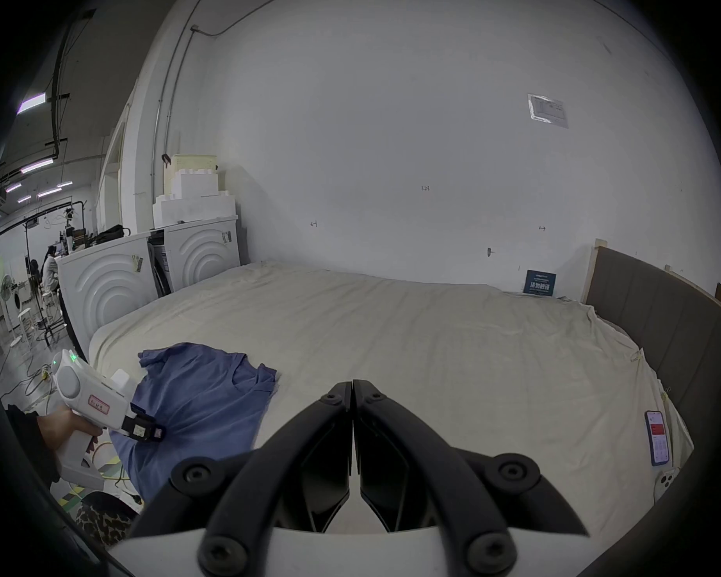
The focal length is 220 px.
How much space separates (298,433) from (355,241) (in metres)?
1.18

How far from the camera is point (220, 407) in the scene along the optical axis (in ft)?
1.09

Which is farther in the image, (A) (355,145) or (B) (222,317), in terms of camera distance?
(A) (355,145)

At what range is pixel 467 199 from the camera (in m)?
0.92

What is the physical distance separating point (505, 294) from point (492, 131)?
0.77 meters

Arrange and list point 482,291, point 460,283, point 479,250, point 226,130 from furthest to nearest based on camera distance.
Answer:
point 226,130 > point 460,283 > point 479,250 > point 482,291

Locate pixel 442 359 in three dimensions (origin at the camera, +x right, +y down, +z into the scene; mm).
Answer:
(196, 169, 491)

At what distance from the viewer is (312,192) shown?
1.21 meters

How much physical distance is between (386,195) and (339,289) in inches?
21.32

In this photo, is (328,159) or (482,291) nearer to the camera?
(482,291)

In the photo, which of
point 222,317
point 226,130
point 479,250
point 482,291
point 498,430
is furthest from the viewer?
point 226,130

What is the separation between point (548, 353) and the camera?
1.479ft

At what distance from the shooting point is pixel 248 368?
17.48 inches

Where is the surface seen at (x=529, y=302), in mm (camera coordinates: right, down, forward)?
(723, 62, 769)

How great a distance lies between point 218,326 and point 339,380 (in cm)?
45.1

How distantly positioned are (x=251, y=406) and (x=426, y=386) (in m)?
0.35

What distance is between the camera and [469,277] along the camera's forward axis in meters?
1.03

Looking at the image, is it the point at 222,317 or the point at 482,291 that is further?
the point at 482,291

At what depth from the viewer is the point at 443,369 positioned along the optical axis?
0.46 metres

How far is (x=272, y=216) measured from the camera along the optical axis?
136.6cm

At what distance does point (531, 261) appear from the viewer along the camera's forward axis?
87.8 centimetres

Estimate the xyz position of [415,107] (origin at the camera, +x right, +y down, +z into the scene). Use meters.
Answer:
(0.281, -0.900, 0.845)

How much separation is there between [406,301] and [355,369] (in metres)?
0.42
